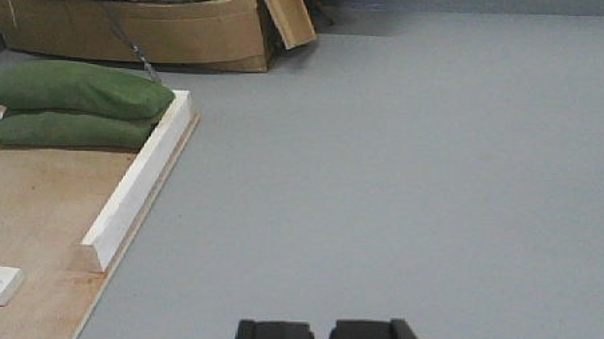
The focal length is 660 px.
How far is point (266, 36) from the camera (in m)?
2.150
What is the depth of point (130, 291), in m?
1.378
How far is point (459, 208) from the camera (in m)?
1.579
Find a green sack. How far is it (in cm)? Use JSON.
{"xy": [50, 84], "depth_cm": 171.8}
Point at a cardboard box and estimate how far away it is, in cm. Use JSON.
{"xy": [234, 34], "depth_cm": 206.5}
